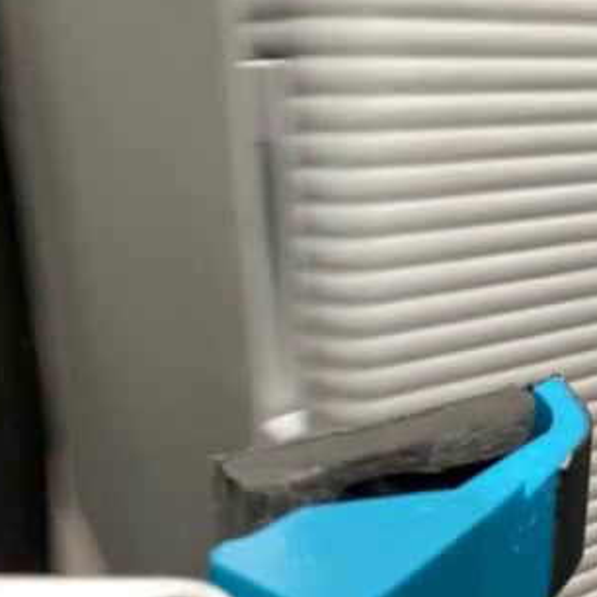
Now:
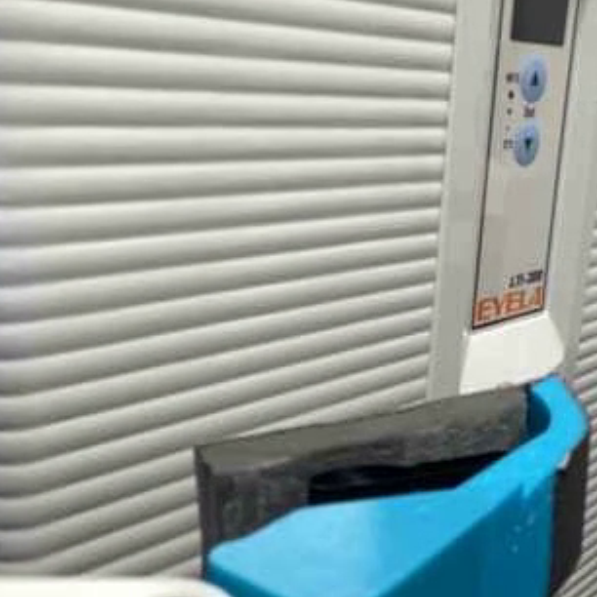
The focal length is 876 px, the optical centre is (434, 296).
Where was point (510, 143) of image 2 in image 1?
out of view
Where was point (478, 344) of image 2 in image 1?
out of view
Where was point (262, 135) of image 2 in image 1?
[562, 1]
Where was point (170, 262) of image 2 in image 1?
[479, 127]
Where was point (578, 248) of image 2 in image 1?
out of view
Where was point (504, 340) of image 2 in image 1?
out of view
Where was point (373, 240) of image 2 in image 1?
out of view
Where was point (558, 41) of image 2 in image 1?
out of view
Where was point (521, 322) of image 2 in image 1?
out of view
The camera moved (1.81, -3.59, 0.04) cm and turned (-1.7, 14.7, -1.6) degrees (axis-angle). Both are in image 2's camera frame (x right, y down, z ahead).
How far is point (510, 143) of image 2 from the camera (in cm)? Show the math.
Match in image 1: out of view, so can't triangulate
Depth ≈ 26.4 cm
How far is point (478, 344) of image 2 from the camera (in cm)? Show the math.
Match in image 1: out of view, so can't triangulate
Depth ≈ 27.5 cm
